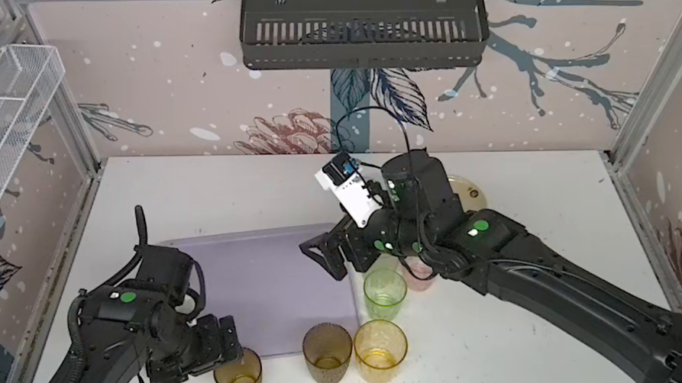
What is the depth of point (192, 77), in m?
1.117
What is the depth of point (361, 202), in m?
0.695
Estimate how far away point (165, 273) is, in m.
0.655
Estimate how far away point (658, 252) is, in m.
1.122
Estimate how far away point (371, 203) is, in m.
0.698
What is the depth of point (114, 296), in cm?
58.8
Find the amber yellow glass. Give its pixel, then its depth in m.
(379, 346), 0.929 m
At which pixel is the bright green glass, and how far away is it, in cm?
(383, 291), 98.9 cm
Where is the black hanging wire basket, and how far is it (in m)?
(361, 30), 1.059 m
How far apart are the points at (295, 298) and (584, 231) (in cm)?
58.9
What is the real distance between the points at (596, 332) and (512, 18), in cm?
69.7
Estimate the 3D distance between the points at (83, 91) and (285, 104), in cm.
40.9
